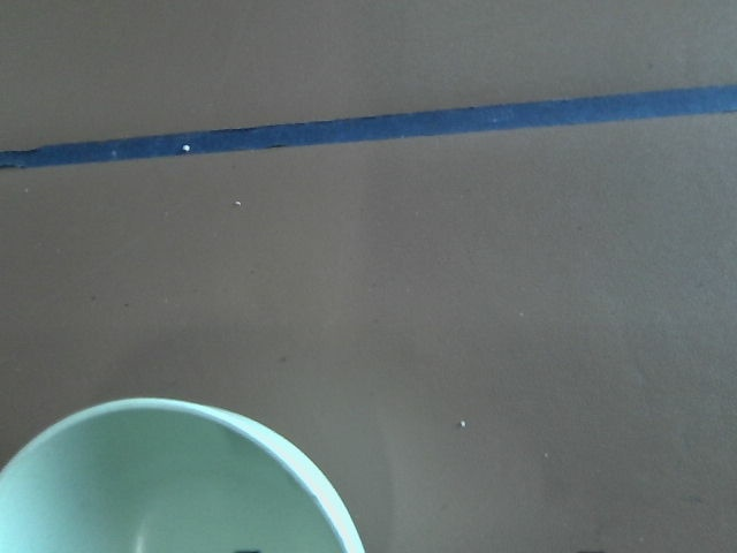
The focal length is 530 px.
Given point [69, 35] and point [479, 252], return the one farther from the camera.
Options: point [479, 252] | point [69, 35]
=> point [69, 35]
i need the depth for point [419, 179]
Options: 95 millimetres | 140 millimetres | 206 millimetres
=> 206 millimetres
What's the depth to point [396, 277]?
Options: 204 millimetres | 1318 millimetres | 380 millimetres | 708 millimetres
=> 204 millimetres
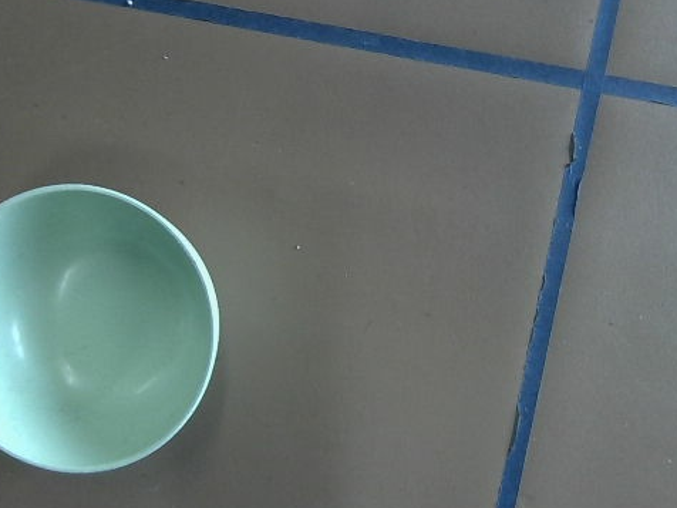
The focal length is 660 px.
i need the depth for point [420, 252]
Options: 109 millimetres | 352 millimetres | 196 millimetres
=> 352 millimetres
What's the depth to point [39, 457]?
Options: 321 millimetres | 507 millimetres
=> 321 millimetres
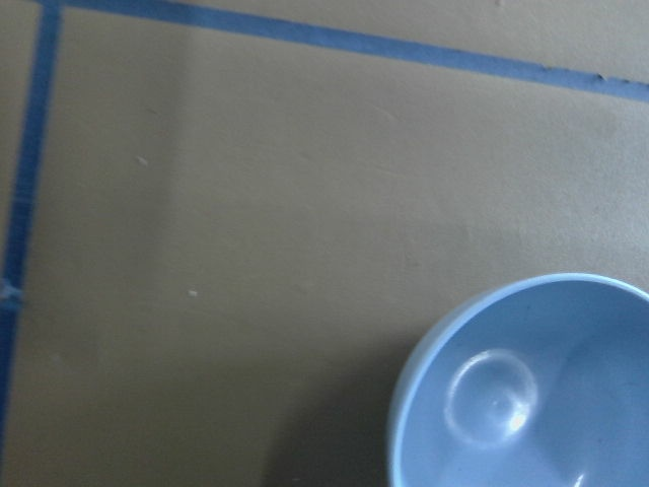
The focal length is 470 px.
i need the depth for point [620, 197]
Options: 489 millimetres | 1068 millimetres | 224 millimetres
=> 224 millimetres
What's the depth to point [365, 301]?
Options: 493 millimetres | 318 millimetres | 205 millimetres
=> 205 millimetres
